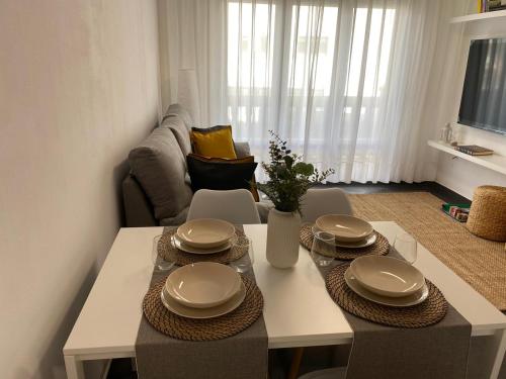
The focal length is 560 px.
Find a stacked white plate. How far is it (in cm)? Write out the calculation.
Pixel: (202, 290)
Edges: (160, 294), (245, 287)
Size in pixels = sqrt((245 - 160)^2 + (294 - 287)^2) = 85 px
Real size ≈ 28.4 cm
Depth = focal length * real size / size in pixels = 560 * 28.4 / 85 = 187.1 cm
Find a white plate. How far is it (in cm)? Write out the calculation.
Pixel: (203, 311)
Edges: (166, 307), (241, 303)
Size in pixels = sqrt((241 - 166)^2 + (307 - 303)^2) = 75 px
Real size ≈ 24.0 cm
Depth = focal length * real size / size in pixels = 560 * 24.0 / 75 = 179.2 cm
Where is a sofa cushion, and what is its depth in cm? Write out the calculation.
Pixel: (162, 173)
Edges: (153, 130), (173, 216)
Size in pixels = sqrt((173 - 153)^2 + (216 - 130)^2) = 88 px
Real size ≈ 45.5 cm
Depth = focal length * real size / size in pixels = 560 * 45.5 / 88 = 289.5 cm
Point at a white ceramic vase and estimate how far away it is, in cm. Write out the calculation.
Pixel: (282, 239)
Edges: (282, 268), (283, 212)
Size in pixels = sqrt((283 - 282)^2 + (268 - 212)^2) = 56 px
Real size ≈ 20.4 cm
Depth = focal length * real size / size in pixels = 560 * 20.4 / 56 = 204.0 cm
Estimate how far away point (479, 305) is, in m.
1.897
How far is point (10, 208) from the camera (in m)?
1.682
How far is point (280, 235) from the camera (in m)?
2.043
